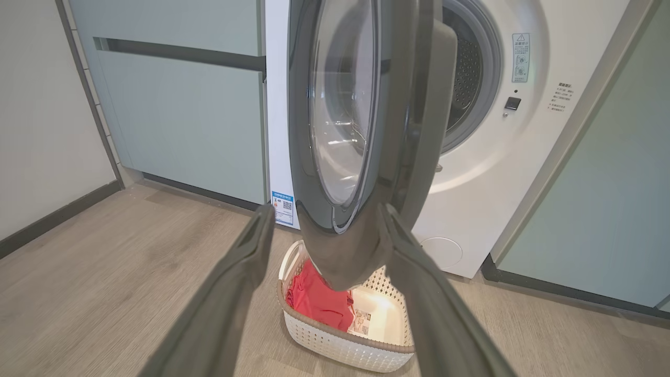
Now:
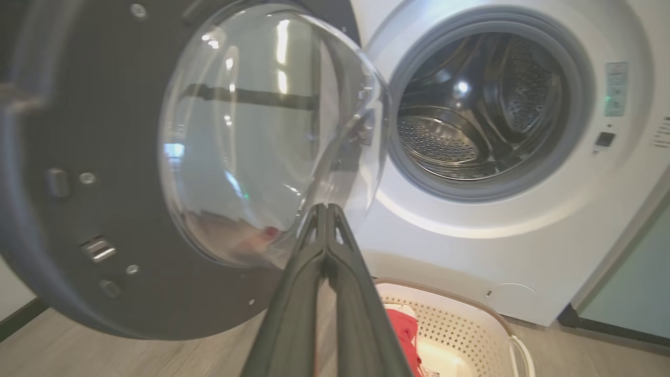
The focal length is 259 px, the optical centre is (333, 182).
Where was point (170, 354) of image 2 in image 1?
[121, 298]
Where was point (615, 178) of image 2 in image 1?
[520, 139]
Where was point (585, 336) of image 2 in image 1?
[506, 289]
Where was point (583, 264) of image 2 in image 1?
[498, 219]
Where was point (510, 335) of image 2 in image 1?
hidden
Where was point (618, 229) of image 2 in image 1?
[525, 186]
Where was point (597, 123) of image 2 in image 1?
[506, 89]
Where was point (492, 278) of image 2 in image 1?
[423, 233]
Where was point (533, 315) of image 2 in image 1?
[459, 268]
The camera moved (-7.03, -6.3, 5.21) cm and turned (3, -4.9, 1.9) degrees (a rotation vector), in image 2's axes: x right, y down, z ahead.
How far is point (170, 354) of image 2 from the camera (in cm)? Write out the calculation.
Same point in image 1: (121, 298)
Lens distortion: too large to triangulate
Estimated depth ≈ 55.2 cm
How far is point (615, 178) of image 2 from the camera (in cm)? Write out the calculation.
Same point in image 1: (520, 139)
Lens distortion: too large to triangulate
Estimated depth ≈ 39.9 cm
